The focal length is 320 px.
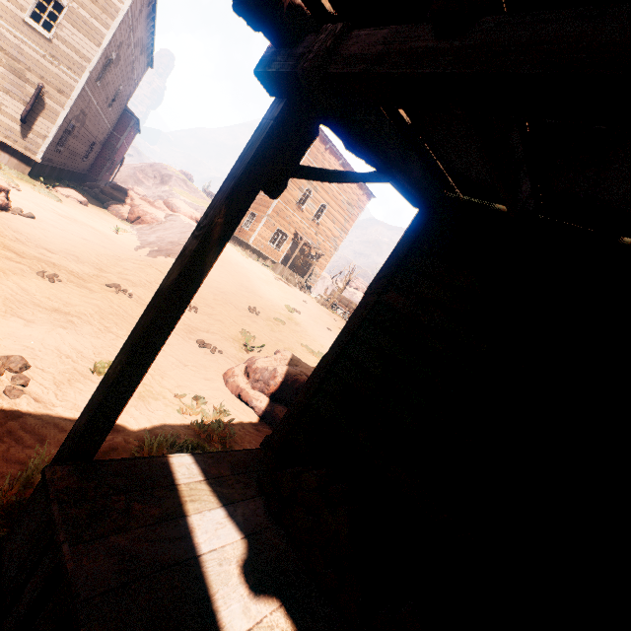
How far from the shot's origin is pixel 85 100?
15852 millimetres

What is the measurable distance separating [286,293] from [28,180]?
1284 centimetres

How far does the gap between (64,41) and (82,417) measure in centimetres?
1953

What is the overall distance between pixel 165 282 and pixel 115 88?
84.4 feet

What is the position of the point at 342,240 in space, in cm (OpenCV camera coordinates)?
(255, -710, 2970)

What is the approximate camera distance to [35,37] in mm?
13258

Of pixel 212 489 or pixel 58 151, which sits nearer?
pixel 212 489

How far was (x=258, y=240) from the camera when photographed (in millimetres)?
24891

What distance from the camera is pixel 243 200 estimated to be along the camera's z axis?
1.88 metres

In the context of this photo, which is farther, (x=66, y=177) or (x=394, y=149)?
(x=66, y=177)

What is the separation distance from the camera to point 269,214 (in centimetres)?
2453

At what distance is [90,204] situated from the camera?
1836 cm

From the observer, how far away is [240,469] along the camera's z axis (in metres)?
2.73

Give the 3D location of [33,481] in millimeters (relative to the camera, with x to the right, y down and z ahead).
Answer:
(-2144, 1261, 2395)

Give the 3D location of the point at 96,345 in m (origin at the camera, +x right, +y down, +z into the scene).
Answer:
(-3.57, 0.49, 5.13)

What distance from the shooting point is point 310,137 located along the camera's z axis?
1.98 metres

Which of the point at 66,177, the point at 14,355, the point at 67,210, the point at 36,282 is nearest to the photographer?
the point at 14,355

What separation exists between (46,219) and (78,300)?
614 cm

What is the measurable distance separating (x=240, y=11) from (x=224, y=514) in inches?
112

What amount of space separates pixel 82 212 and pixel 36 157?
121 inches

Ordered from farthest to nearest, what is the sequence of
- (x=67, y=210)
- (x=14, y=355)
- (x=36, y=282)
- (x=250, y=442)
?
1. (x=67, y=210)
2. (x=36, y=282)
3. (x=250, y=442)
4. (x=14, y=355)

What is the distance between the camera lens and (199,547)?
1844 mm

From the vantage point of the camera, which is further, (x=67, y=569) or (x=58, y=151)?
(x=58, y=151)
